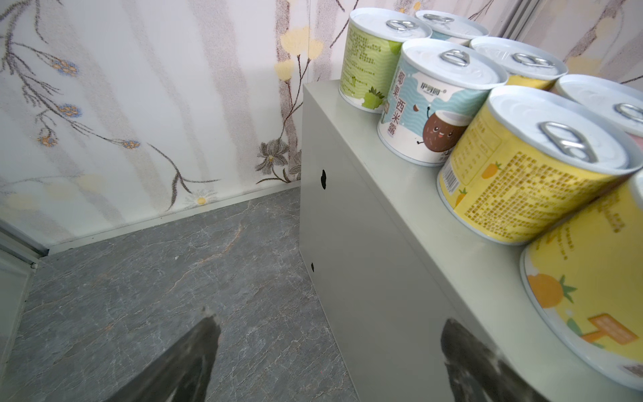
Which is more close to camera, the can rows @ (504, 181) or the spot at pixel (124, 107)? The can rows @ (504, 181)
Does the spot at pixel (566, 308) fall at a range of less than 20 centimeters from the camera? Yep
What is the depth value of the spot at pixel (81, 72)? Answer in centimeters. Around 32.6 centimeters
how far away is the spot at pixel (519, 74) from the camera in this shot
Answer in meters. Around 0.165 meters
